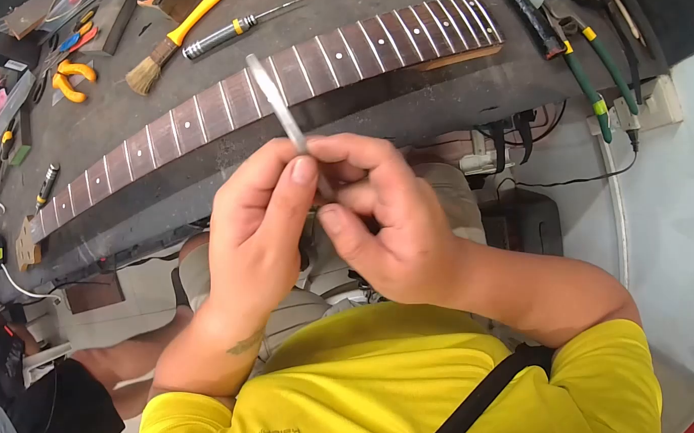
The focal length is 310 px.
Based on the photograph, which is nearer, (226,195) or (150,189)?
(226,195)

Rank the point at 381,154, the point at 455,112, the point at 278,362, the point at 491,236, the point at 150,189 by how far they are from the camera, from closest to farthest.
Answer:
the point at 381,154 < the point at 455,112 < the point at 150,189 < the point at 278,362 < the point at 491,236

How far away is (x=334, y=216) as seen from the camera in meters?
0.20

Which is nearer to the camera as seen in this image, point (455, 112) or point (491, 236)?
point (455, 112)

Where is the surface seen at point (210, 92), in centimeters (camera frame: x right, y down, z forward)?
(-12.5, -11.7, 25.5)

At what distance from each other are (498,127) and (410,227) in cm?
51.9

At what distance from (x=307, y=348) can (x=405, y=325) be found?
0.401ft

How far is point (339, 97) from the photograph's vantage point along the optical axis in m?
0.28

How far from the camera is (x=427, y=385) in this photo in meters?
0.24

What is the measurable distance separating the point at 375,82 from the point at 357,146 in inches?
5.10

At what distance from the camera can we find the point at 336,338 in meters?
0.36

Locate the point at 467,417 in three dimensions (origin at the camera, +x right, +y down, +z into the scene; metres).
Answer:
(0.096, 0.150, 0.186)

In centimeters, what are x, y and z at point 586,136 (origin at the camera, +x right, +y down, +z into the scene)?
(54.7, -17.5, 52.9)

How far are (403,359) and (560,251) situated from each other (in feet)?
2.34

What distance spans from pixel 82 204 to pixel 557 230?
1.02m

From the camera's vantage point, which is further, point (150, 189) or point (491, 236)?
point (491, 236)

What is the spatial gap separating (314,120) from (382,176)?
5.24 inches

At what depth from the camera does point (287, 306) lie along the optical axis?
0.54m

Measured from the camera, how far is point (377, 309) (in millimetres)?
397

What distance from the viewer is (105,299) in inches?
38.86

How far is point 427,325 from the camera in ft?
1.19

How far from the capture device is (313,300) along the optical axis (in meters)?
0.56

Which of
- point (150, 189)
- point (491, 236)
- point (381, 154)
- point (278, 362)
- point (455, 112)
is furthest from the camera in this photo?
point (491, 236)
